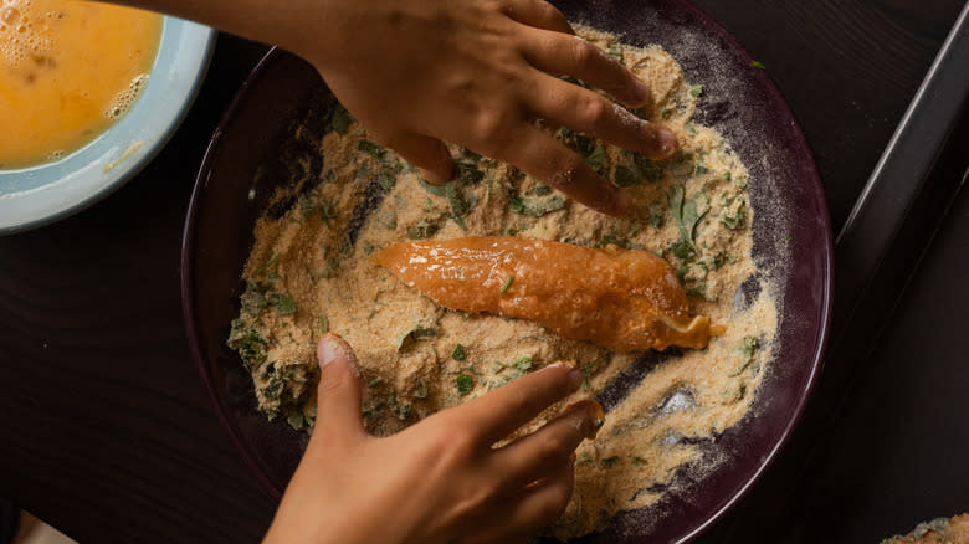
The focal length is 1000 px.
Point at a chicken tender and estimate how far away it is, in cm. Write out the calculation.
Position in the image: (555, 288)
Endpoints: (377, 253), (707, 318)
Size in the image = √((707 - 377)² + (318 - 253)²) = 336 px
True size ≈ 15.0 cm
Depth = focal length · true size / size in the image = 1000 · 15.0 / 336 = 44.6 cm
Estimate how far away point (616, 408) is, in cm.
47.1
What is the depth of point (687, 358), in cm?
46.8
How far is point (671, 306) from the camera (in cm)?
44.8
